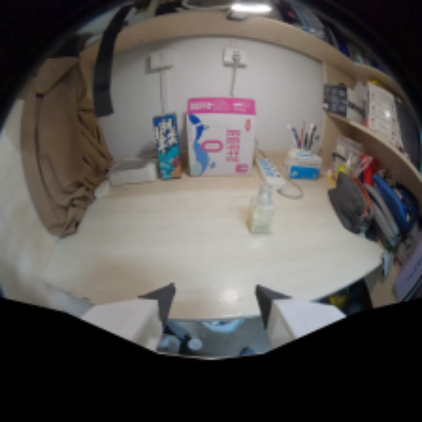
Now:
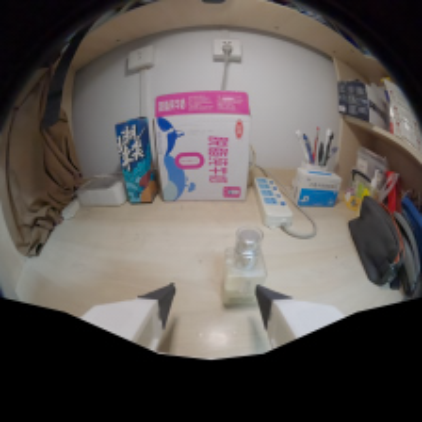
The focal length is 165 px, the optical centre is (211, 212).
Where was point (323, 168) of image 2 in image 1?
[307, 152]
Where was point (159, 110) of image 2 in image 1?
[190, 109]
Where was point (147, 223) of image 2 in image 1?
[183, 191]
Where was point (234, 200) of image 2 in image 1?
[243, 174]
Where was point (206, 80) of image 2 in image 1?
[217, 81]
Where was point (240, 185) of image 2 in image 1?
[247, 163]
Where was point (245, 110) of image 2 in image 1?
[253, 112]
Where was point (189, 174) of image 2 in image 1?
[211, 156]
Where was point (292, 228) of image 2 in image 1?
[286, 192]
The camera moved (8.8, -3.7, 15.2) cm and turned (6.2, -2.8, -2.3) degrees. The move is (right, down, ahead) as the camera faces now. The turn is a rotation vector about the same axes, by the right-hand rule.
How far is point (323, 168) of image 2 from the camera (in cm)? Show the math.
Match in image 1: (307, 152)
Lens distortion: too large to triangulate
Estimated depth ≈ 39.3 cm
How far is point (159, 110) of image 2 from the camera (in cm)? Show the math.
Match in image 1: (190, 109)
Lens distortion: too large to triangulate
Estimated depth ≈ 30.7 cm
